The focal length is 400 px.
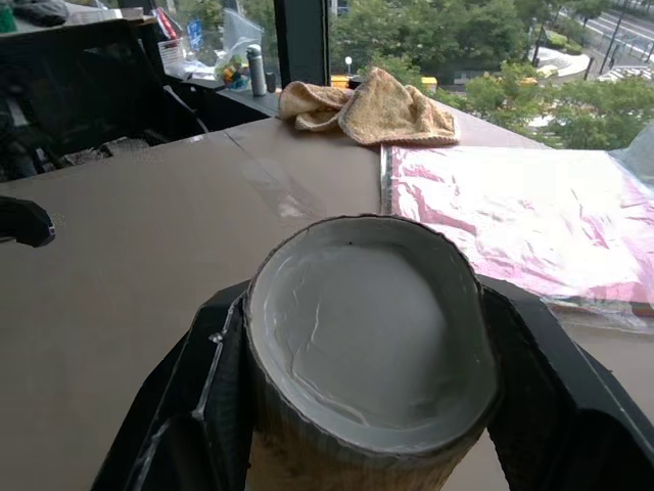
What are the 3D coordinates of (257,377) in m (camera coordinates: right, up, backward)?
(-0.012, -0.024, -0.073)

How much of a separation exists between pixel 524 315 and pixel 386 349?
1.00 inches

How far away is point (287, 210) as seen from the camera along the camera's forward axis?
18.54 inches

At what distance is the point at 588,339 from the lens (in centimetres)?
30.2

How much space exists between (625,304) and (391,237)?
0.33 m

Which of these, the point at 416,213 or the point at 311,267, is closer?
the point at 311,267

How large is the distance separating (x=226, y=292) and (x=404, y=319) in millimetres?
38

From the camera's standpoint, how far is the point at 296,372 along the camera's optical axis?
72mm

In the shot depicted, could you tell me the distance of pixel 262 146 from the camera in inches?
23.94

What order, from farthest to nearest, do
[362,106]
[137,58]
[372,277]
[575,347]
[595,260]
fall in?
[137,58], [362,106], [595,260], [372,277], [575,347]

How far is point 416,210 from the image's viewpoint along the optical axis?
429 mm

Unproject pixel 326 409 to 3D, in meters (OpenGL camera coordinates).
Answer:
(0.001, -0.028, -0.069)

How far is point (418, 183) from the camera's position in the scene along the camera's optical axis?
0.47 m

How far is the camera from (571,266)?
349 millimetres

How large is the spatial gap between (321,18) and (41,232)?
1216mm

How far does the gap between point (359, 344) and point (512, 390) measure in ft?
0.09

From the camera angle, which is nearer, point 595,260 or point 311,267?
point 311,267

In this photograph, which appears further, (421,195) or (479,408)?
(421,195)

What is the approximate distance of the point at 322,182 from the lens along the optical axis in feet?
1.68

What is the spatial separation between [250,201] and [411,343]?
1.422 ft

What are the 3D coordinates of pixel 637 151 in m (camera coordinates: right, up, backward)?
(0.389, 0.115, -0.491)

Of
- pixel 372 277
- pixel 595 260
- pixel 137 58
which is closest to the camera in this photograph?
pixel 372 277

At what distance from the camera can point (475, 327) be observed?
0.08m
